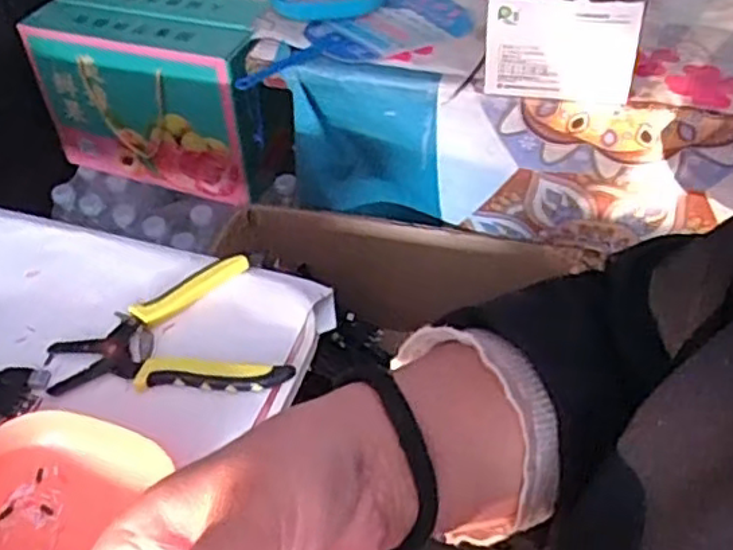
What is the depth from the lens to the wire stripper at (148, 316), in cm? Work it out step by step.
Edges: (48, 354), (251, 268)
Physical size parallel to the image plane ≈ 15.3 cm
Apparent size = √((251 − 48)² + (354 − 268)²) = 220 px
Focal length ≈ 750 px
Distance from the camera = focal length × physical size / apparent size = 750 × 15.3 / 220 = 52.2 cm
